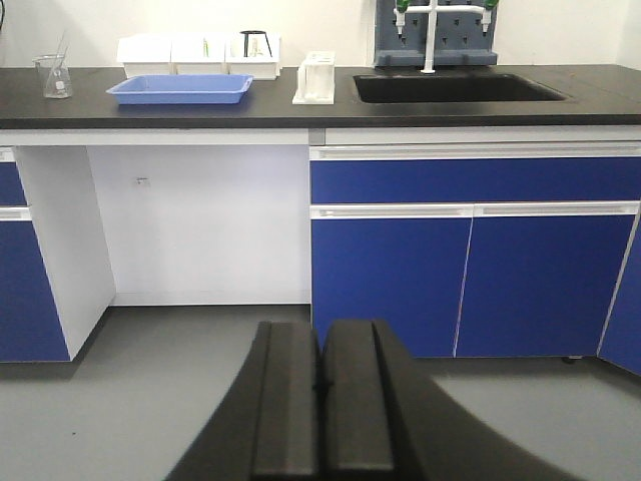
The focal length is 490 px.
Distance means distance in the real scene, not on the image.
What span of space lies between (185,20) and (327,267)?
1.018 meters

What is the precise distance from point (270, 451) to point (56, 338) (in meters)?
1.483

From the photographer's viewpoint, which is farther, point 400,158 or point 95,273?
point 95,273

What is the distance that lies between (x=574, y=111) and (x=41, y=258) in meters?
1.297

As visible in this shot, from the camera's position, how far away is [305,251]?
1.634 meters

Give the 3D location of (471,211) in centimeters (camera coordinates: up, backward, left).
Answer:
(3.5, -118.5, -35.7)

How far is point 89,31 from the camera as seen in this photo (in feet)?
5.582

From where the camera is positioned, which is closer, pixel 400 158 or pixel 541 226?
pixel 400 158

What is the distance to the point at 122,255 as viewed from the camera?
1.639m

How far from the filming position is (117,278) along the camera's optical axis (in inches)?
65.97

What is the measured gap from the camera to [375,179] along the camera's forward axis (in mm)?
1151

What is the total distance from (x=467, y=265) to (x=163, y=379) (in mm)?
894

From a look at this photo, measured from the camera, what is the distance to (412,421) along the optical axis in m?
0.077

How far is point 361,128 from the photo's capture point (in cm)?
108.7

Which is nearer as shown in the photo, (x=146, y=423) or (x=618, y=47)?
(x=146, y=423)

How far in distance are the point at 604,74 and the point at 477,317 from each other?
2.828 feet

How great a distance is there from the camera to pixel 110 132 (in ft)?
3.591

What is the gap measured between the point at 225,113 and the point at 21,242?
1.975 ft

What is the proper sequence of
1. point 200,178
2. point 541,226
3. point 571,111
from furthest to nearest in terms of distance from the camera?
point 200,178, point 541,226, point 571,111

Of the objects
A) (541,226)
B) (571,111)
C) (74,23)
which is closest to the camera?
(571,111)

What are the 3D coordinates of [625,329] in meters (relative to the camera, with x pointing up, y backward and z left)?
(-0.261, -1.283, -0.776)

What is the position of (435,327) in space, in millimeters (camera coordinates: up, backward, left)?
(-265, -1317, -302)

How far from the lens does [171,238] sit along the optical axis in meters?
1.615
